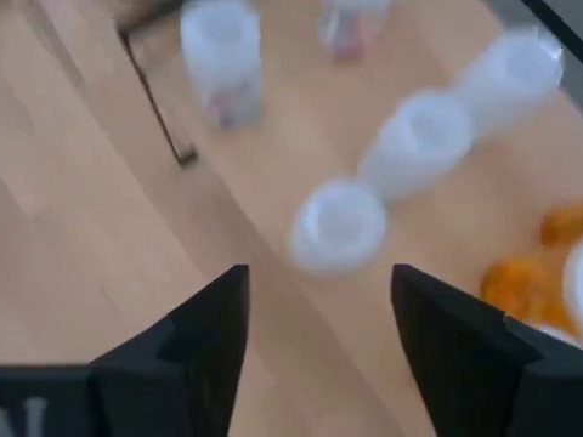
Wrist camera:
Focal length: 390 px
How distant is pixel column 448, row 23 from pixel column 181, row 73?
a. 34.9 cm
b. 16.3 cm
b
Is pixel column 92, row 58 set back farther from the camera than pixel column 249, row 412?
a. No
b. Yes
b
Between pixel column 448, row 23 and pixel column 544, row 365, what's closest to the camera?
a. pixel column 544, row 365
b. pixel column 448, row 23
a
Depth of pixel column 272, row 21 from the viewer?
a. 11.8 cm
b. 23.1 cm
b
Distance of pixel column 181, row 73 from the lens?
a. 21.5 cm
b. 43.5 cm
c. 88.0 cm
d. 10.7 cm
a
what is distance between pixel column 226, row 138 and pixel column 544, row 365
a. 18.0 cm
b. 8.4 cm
a
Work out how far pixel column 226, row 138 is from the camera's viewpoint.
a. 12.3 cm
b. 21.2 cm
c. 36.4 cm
b
